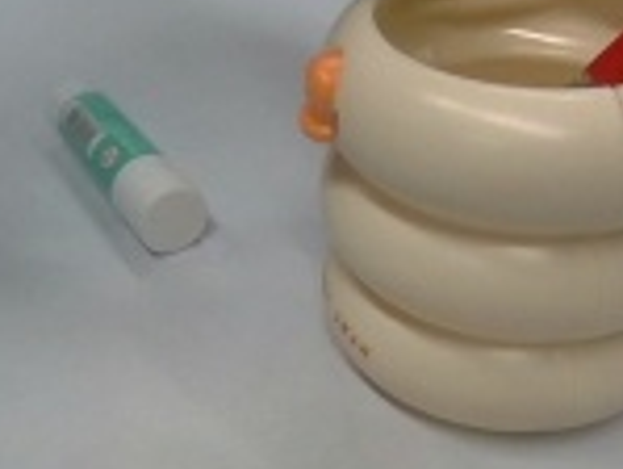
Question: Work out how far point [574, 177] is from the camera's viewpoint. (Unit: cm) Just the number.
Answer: 18.6

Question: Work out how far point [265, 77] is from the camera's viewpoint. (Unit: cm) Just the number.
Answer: 40.9

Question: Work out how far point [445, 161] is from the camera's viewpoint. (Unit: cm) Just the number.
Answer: 19.0

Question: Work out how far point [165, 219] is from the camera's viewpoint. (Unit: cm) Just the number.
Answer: 30.3

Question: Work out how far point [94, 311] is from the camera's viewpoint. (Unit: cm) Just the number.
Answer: 28.7

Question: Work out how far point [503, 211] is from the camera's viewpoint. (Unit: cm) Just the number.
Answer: 19.3

